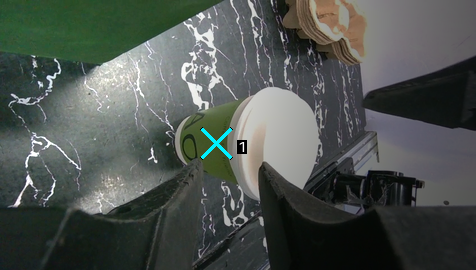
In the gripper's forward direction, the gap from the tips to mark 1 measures 0.036 meters.
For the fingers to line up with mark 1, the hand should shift 0.011 meters to the left.
